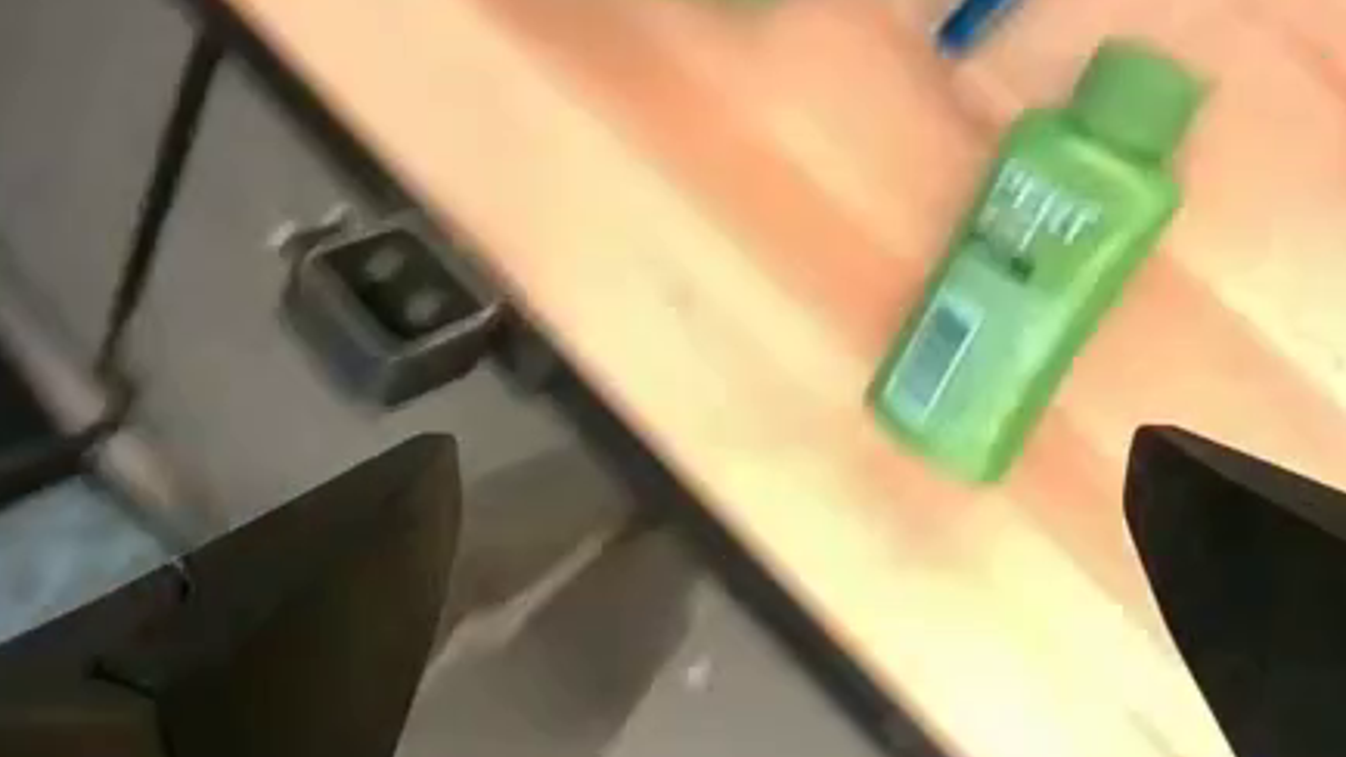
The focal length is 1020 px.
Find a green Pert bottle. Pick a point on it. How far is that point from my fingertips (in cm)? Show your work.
Where the fingertips would meet: pixel (819, 488), depth ≈ 10.9 cm
Green Pert bottle: pixel (1080, 197), depth ≈ 20.0 cm
Forward = object depth - fingertip depth = 20.0 - 10.9 = 9.1 cm
Right of the fingertips ≈ 6.1 cm
Down from the fingertips ≈ -4.2 cm
Straight-line distance = √(forward² + right² + down²) = √(9.1² + 6.1² + (-4.2)²) = 11.7 cm
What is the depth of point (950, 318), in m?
0.217
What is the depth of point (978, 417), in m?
0.216
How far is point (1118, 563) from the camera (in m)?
0.239
